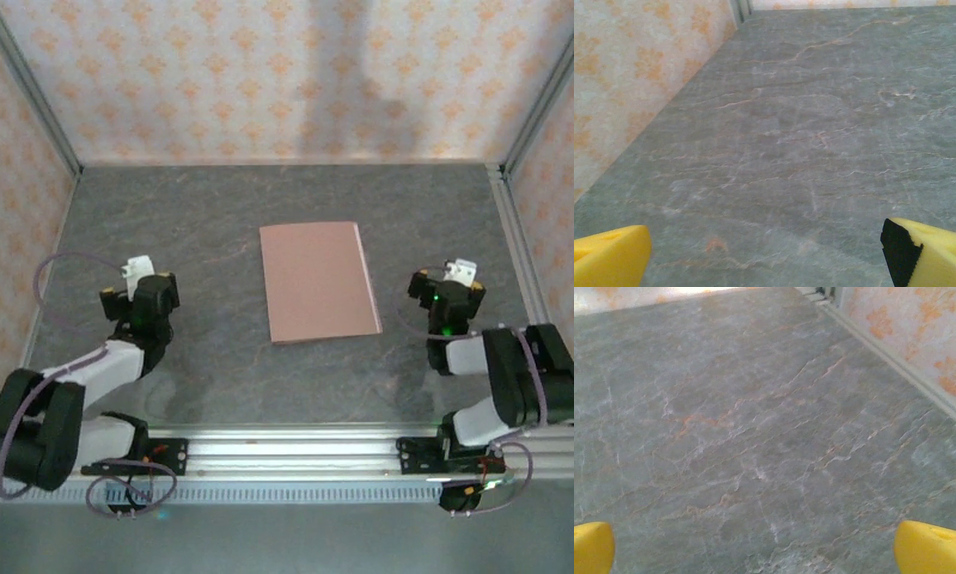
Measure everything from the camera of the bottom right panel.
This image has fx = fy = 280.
the surface at x=803, y=310 distance from viewpoint (inches) ... 15
the surface at x=758, y=365 to the surface at x=803, y=310 dist (inches) ... 6
the surface at x=706, y=300 vs the surface at x=758, y=365 nearer ... surface at x=758, y=365
range to the surface at x=904, y=333 (inches) ... 15
the surface at x=950, y=481 vs the surface at x=751, y=404 nearer ... surface at x=950, y=481
3D dist the surface at x=706, y=300 to the surface at x=665, y=418 (inches) ... 10
camera depth of the surface at x=665, y=418 (inches) ... 9
